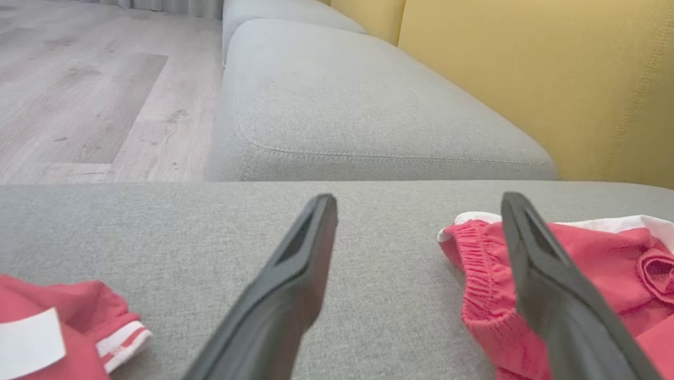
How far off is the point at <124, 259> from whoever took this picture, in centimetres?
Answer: About 27 centimetres.
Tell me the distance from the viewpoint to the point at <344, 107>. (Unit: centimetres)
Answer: About 65 centimetres.
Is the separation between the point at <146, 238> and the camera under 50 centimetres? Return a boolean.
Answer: true
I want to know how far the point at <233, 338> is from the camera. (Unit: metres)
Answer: Estimated at 0.07 metres.
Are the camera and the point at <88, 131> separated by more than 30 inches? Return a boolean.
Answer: true
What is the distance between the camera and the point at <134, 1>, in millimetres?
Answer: I'd say 3134 millimetres.
